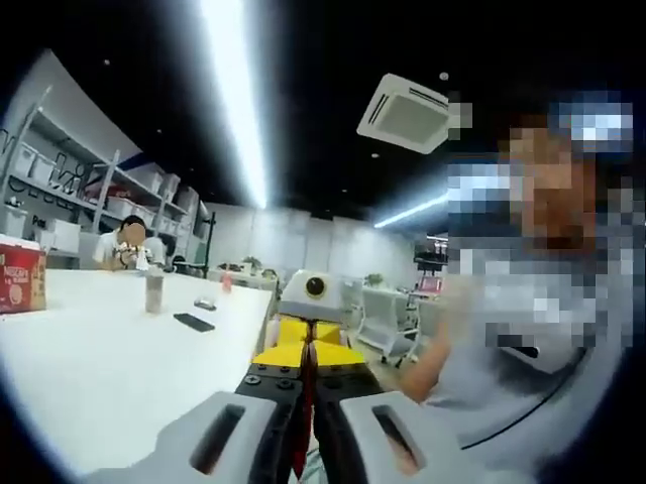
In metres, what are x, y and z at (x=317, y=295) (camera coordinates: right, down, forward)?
(0.001, 0.064, 0.259)

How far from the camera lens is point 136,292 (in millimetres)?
755

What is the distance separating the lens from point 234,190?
15.485 feet

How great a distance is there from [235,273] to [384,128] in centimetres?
297.4

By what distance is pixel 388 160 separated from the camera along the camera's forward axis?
9.084 ft

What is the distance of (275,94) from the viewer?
178.7 centimetres

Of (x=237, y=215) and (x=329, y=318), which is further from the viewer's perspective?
(x=237, y=215)

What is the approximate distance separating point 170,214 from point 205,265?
8.659 ft

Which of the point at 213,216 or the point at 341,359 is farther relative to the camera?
the point at 213,216

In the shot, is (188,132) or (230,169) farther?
(230,169)

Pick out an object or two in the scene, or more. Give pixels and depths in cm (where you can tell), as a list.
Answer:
- seated person (129, 245)
- thin red coffee pouch (302, 429)
- white table (112, 364)
- dark phone (192, 322): 65.2 cm
- red coffee box (18, 278)
- small bottle (153, 293): 61.1 cm

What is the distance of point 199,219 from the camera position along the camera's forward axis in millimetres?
1979

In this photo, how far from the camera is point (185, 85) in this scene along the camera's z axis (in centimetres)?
148.8

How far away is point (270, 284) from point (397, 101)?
316.0 centimetres

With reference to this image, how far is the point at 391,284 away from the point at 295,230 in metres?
2.702

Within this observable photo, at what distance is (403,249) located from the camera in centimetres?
513.1

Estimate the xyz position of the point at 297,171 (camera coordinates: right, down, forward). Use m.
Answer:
(-0.344, -1.280, 3.598)

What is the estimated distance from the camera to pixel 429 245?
2.491 metres
